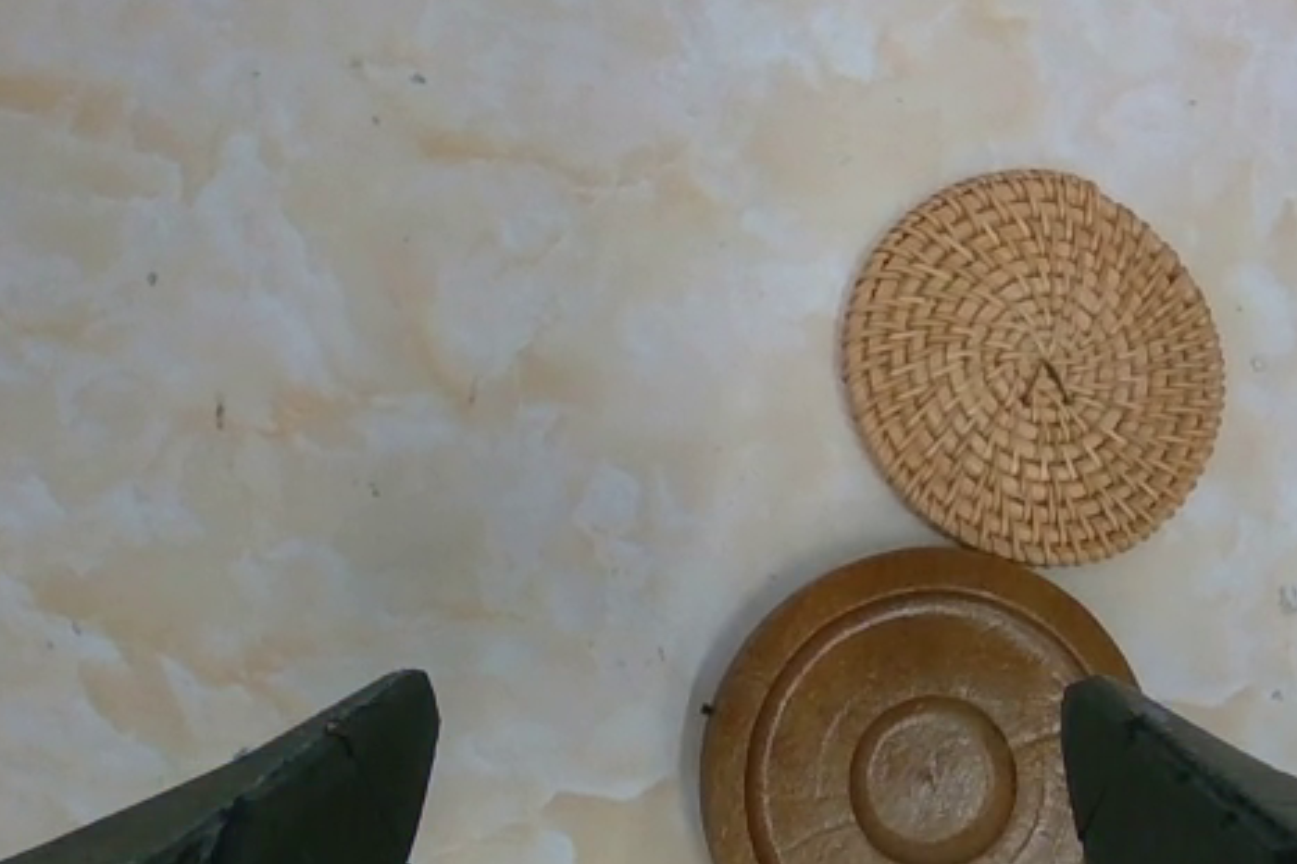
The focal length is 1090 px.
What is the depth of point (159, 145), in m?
0.245
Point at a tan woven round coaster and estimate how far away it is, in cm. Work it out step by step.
Pixel: (1034, 348)
Edge pixels: (892, 229), (1173, 510)
Size in the image = √((1173 − 892)² + (510 − 229)²) = 397 px
True size ≈ 9.9 cm
Depth = focal length × true size ÷ size in the image = 1090 × 9.9 ÷ 397 = 27.2 cm
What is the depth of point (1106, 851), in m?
0.130
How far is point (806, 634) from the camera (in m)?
0.249
